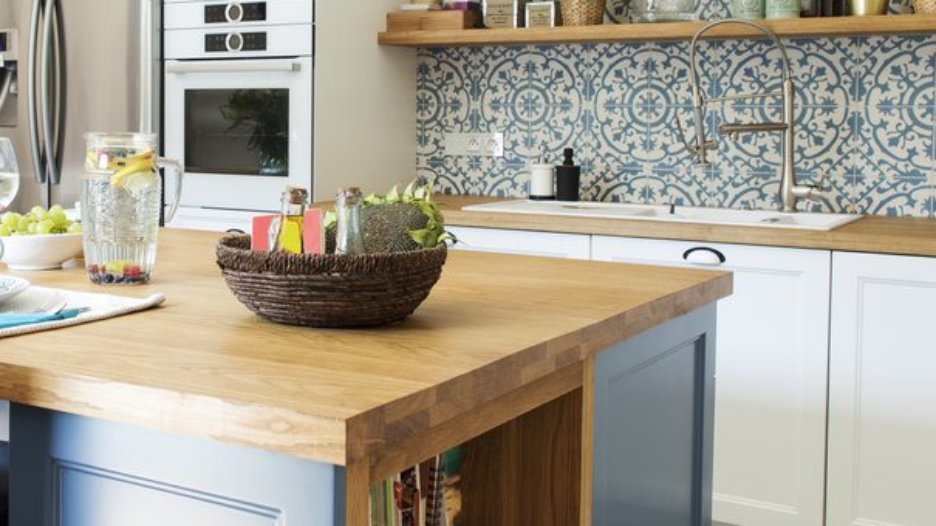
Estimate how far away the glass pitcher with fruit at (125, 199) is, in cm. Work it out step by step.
Opposite edges: (134, 132), (125, 284)
True span ≈ 22.1 cm
Span in the image = √((134 - 125)² + (284 - 132)²) = 152 px
Focal length ≈ 1230 px
Distance = focal length · true span / span in the image = 1230 · 22.1 / 152 = 178.8 cm
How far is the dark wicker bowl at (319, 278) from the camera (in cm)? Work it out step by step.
Opposite edges: (216, 263), (441, 276)
True span ≈ 27.1 cm
Span in the image = √((441 - 216)² + (276 - 263)²) = 225 px
Distance = focal length · true span / span in the image = 1230 · 27.1 / 225 = 148.1 cm
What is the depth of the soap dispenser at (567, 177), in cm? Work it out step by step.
Opposite edges: (567, 147), (567, 201)
True span ≈ 16.8 cm
Span in the image = 201 - 147 = 54 px
Distance = focal length · true span / span in the image = 1230 · 16.8 / 54 = 382.7 cm
